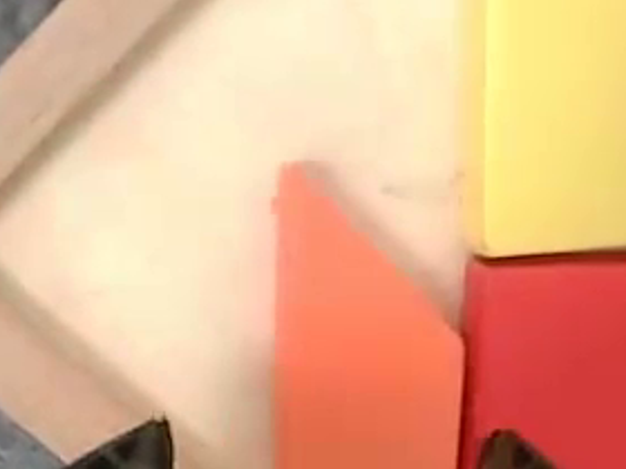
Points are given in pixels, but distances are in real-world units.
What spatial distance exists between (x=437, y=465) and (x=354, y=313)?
2.7cm

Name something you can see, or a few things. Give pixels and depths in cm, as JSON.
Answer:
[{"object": "tray", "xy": [86, 52], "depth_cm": 13.3}]

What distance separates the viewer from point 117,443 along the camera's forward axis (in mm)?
113

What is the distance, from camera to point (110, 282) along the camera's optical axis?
0.142 metres

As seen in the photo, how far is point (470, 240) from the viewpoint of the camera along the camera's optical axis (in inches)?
5.85

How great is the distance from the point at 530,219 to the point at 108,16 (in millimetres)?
64

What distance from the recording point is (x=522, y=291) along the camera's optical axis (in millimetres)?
148

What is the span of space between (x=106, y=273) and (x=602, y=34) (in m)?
0.075

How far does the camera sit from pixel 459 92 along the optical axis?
14.4 centimetres

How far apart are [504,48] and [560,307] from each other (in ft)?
0.125

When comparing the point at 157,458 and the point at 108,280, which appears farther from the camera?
the point at 108,280

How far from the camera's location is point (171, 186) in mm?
140

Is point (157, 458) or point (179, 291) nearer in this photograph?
point (157, 458)

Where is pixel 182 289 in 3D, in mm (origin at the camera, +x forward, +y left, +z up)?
(144, 19, -8)

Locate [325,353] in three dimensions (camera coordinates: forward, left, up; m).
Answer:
(0.146, -0.002, -0.017)

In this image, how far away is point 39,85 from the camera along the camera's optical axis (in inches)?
5.22

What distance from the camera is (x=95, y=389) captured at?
5.61 inches
